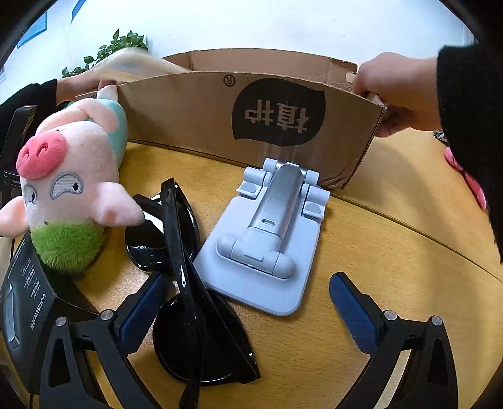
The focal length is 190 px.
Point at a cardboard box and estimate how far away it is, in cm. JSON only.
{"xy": [245, 105], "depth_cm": 13.9}
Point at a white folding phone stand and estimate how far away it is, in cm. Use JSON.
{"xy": [255, 257], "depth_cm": 10.7}
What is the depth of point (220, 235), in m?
0.127
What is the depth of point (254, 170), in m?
0.153
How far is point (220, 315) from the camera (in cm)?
10.2
